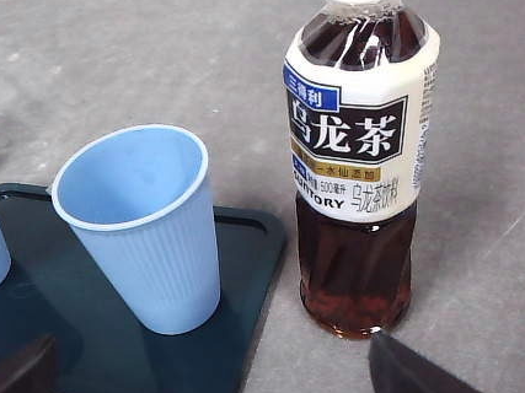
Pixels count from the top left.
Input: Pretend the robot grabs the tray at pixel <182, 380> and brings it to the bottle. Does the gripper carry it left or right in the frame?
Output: Right.
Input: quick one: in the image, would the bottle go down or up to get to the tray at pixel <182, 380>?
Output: Down.
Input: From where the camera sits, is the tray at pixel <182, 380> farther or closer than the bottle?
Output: Farther.
